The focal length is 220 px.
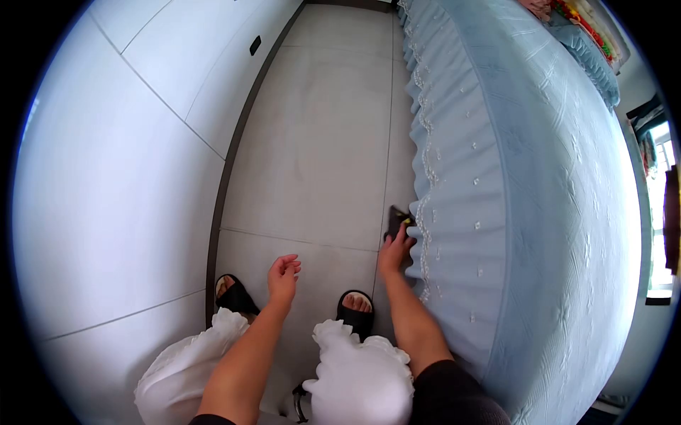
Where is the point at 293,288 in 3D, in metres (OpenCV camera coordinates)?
(-0.115, 0.144, 0.436)

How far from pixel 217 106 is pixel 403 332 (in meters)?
0.635

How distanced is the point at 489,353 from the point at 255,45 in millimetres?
903

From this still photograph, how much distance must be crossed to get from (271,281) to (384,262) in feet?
0.938

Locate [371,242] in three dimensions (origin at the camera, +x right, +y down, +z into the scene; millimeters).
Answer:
(71, 65, 654)

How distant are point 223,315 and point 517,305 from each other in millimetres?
530

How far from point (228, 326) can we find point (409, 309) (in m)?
0.368

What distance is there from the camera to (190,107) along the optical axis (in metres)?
0.310

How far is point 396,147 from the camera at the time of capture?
67.7 cm

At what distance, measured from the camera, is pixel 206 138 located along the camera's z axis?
396 mm

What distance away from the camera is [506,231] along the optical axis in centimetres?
25.4

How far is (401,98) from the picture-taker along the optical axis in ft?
2.291

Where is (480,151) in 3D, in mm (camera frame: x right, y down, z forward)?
(230, -120, 315)

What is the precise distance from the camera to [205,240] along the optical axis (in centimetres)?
47.9

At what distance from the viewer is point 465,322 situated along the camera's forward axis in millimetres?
287

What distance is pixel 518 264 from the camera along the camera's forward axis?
0.714ft

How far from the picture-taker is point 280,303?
38.2 centimetres

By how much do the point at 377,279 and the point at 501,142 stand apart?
0.484 metres
